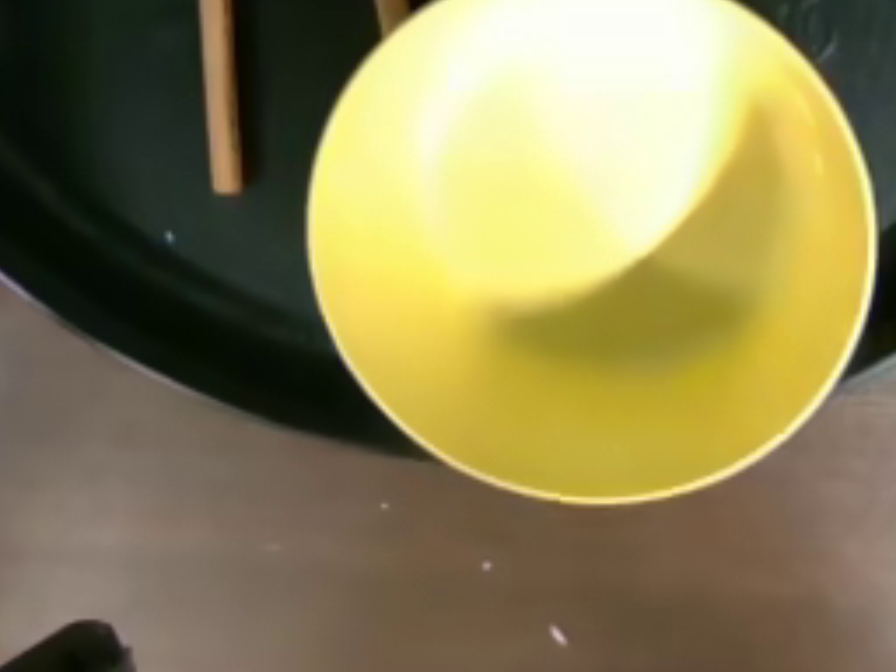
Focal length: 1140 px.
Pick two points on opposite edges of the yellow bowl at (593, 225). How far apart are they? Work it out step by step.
Actual span: about 11.8 cm
Edge pixels: (306, 232), (873, 232)
Span in pixels = 873 - 306 = 567 px
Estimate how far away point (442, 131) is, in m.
0.267
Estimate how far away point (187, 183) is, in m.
0.296
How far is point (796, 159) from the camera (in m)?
0.251
